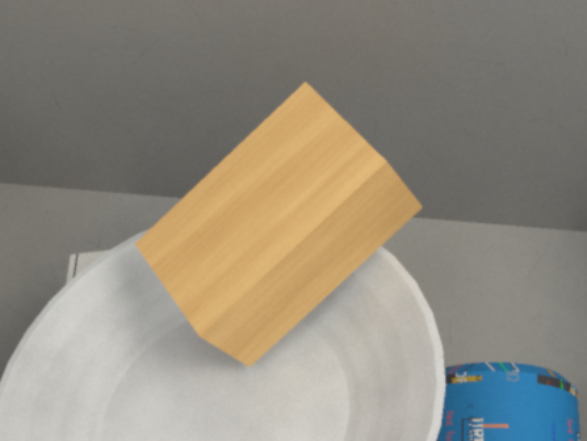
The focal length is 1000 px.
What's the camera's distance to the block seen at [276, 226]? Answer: 361 mm
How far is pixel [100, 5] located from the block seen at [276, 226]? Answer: 122 mm
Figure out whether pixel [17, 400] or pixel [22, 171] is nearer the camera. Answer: Pixel [17, 400]
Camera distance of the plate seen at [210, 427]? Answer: 380 mm
